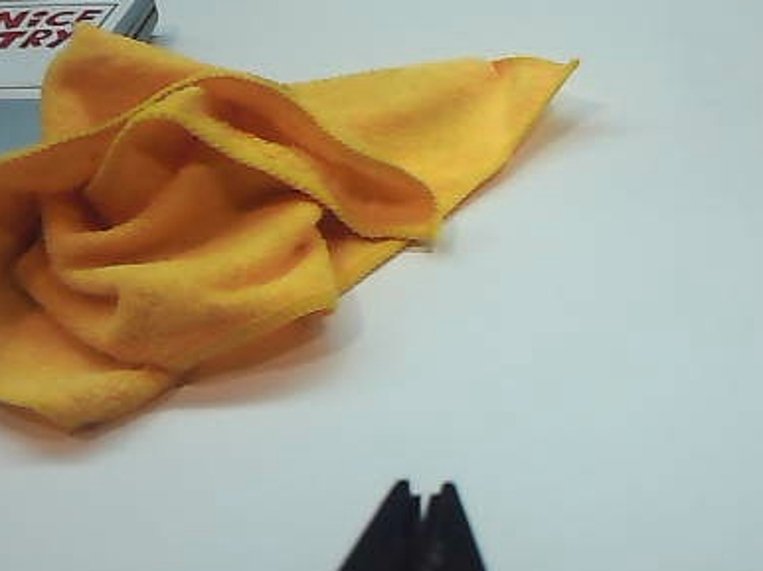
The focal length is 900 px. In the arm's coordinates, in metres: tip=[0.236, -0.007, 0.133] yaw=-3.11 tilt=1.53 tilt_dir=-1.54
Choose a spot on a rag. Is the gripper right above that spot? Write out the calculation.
Rag: at (206, 218)
Going straight down, the gripper lands: below the image
Offset right in the image ≈ -0.093 m
Offset up in the image ≈ 0.168 m
Image right, in the arm's axes = (cos(yaw), sin(yaw)) = (cos(-3.11), sin(-3.11)) = (-1.000, -0.032)
Image up, in the arm's axes = (-sin(yaw), cos(yaw)) = (0.032, -1.000)
Move = offset right * image right + offset up * image up = -0.093 * (-1.000, -0.032) + 0.168 * (0.032, -1.000) = (0.098, -0.165) m
Goal = tip + move = (0.236, -0.007) + (0.098, -0.165) = (0.334, -0.172) m
Length of the move = sqrt(0.098^2 + (-0.165)^2) = 0.192 m
Lined up (within 0.02 m)? 0.192 >= 0.02, so no
